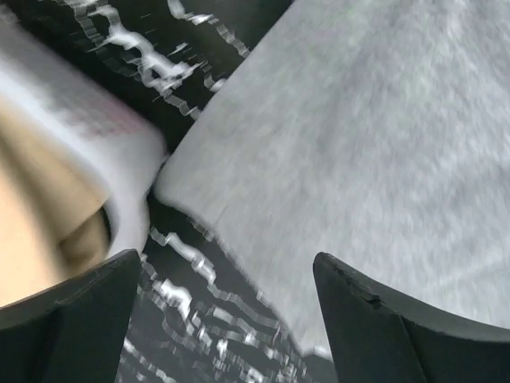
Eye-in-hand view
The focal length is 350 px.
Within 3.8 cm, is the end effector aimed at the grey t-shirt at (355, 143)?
No.

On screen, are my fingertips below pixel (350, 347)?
No.

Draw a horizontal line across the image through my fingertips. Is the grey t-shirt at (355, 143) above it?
Yes.

